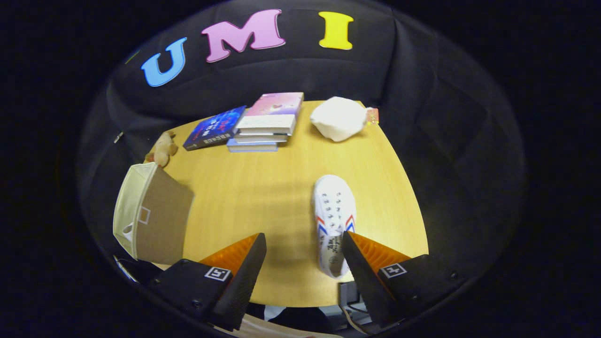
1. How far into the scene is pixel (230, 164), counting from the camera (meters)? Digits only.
0.432
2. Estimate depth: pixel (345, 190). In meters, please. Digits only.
0.312
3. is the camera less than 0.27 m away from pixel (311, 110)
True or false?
False
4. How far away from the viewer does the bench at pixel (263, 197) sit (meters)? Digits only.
0.359
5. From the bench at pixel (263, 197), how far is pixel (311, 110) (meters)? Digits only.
0.459
